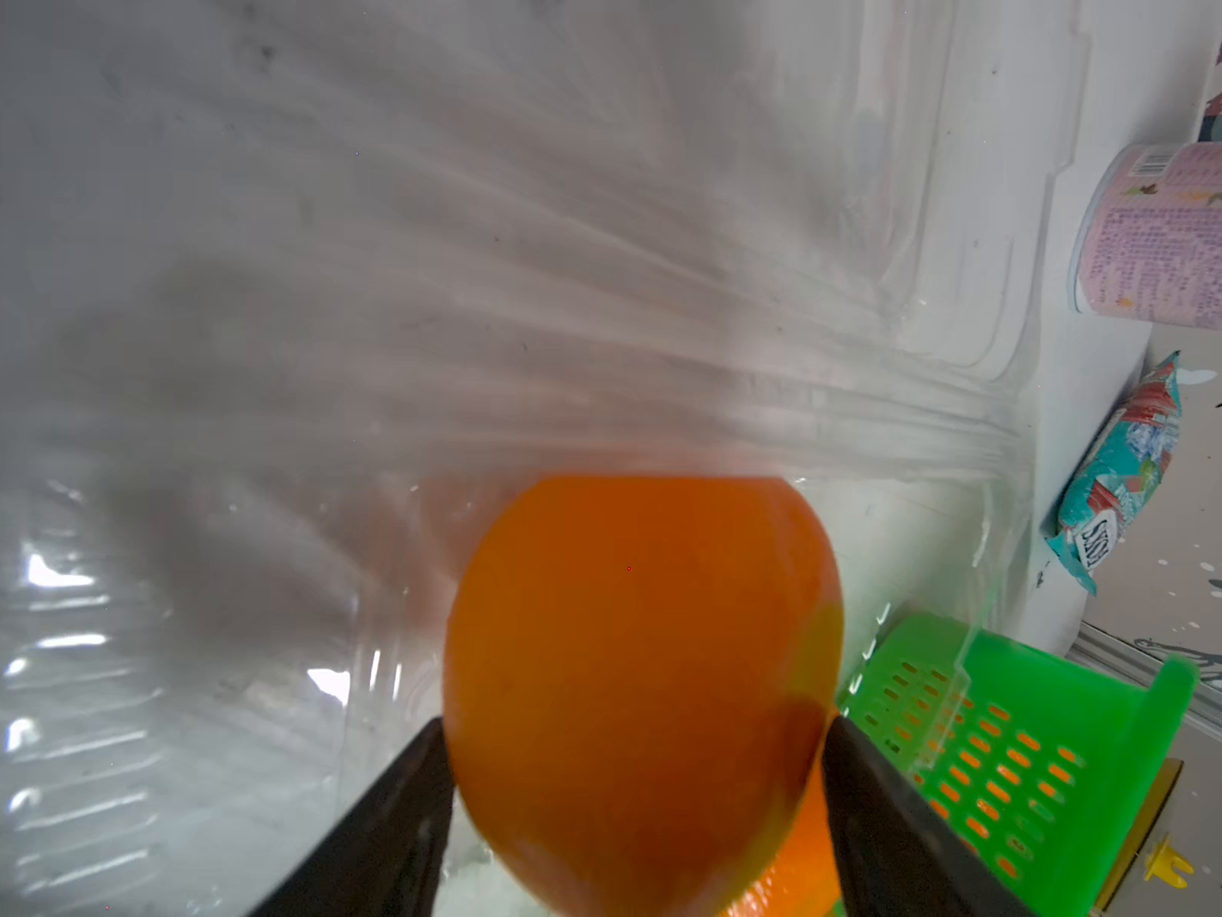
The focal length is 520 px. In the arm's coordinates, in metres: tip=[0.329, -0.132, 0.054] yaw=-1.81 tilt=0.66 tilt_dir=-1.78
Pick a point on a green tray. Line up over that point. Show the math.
Green tray: pixel (1032, 753)
Where the gripper would land: (635, 739)
Gap right in the picture ≈ 0.153 m
Gap up in the picture ≈ -0.091 m
Picture right, in the arm's axes = (cos(yaw), sin(yaw)) = (cos(-1.81), sin(-1.81)) = (-0.237, -0.972)
Picture up, in the arm's axes = (-sin(yaw), cos(yaw)) = (0.972, -0.237)
Move = gap right * picture right + gap up * picture up = 0.153 * (-0.237, -0.972) + (-0.091) * (0.972, -0.237) = (-0.125, -0.127) m
Goal = tip + move = (0.329, -0.132) + (-0.125, -0.127) = (0.204, -0.259) m
Length of the move = sqrt((-0.125)^2 + (-0.127)^2) = 0.178 m
Lined up before moving (within 0.02 m)? 0.178 >= 0.02, so no
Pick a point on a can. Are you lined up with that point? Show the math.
Can: pixel (1200, 215)
Where the gripper would land: (635, 739)
Gap right in the picture ≈ 0.287 m
Gap up in the picture ≈ 0.074 m
Picture right, in the arm's axes = (cos(yaw), sin(yaw)) = (cos(-1.81), sin(-1.81)) = (-0.237, -0.972)
Picture up, in the arm's axes = (-sin(yaw), cos(yaw)) = (0.972, -0.237)
Move = gap right * picture right + gap up * picture up = 0.287 * (-0.237, -0.972) + 0.074 * (0.972, -0.237) = (0.004, -0.297) m
Goal = tip + move = (0.329, -0.132) + (0.004, -0.297) = (0.333, -0.429) m
Length of the move = sqrt(0.004^2 + (-0.297)^2) = 0.297 m
Lined up (within 0.02 m)? 0.297 >= 0.02, so no
